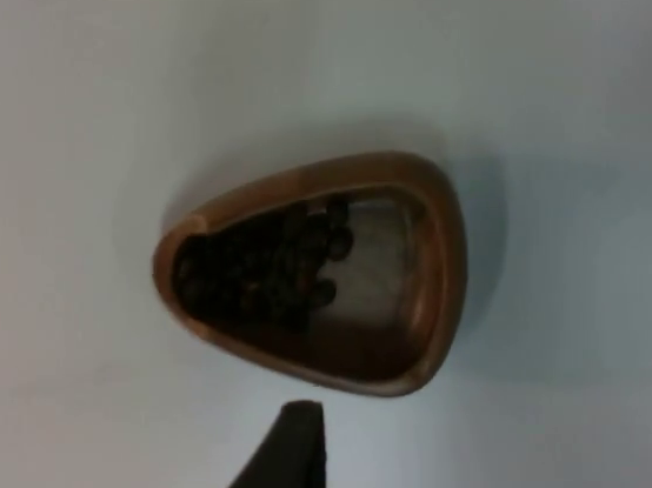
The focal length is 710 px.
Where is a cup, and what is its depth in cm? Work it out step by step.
Location: (433, 273)
Endpoints: (153, 274), (466, 274)
Apparent size = 466 - 153 = 313 px
Physical size ≈ 9.6 cm
Depth = focal length × physical size / apparent size = 710 × 9.6 / 313 = 21.8 cm
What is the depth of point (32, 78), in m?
0.226
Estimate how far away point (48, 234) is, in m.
0.236
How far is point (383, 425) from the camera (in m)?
0.251
